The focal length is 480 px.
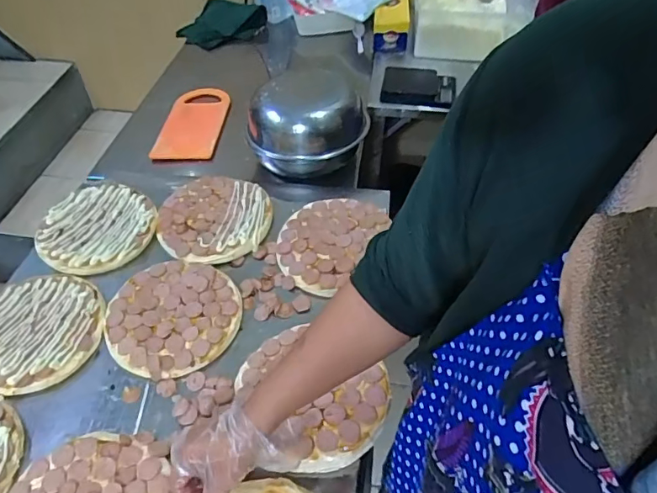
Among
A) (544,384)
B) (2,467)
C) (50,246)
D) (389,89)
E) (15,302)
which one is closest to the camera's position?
(544,384)

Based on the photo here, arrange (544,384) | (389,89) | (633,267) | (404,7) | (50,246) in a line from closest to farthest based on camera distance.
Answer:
1. (633,267)
2. (544,384)
3. (50,246)
4. (389,89)
5. (404,7)

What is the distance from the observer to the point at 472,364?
0.275m

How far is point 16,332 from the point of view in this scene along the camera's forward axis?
0.675 metres

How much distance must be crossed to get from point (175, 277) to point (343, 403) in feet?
1.111

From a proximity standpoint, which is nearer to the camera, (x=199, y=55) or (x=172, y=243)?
(x=172, y=243)

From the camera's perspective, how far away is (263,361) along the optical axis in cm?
65.9

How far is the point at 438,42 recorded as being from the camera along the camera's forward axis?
52.90 inches

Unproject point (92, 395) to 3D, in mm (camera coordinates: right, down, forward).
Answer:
(-330, 208, 652)

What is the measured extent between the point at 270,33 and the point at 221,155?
686 mm

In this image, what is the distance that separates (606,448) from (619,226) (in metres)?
0.078

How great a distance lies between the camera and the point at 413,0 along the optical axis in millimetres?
1448

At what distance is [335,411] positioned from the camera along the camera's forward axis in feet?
1.972

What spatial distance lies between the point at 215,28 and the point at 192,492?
1.476m

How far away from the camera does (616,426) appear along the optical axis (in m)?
0.171

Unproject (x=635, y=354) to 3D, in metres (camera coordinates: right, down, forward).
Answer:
(0.099, 0.035, 0.162)

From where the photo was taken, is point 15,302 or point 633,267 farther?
point 15,302

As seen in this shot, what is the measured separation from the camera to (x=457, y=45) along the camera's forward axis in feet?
4.404

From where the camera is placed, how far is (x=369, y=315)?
18.25 inches

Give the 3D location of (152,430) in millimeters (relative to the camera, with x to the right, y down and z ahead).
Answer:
(-229, 239, 613)

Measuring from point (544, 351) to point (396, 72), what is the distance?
1201mm

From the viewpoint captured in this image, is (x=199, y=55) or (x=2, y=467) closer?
(x=2, y=467)

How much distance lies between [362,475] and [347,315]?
233mm
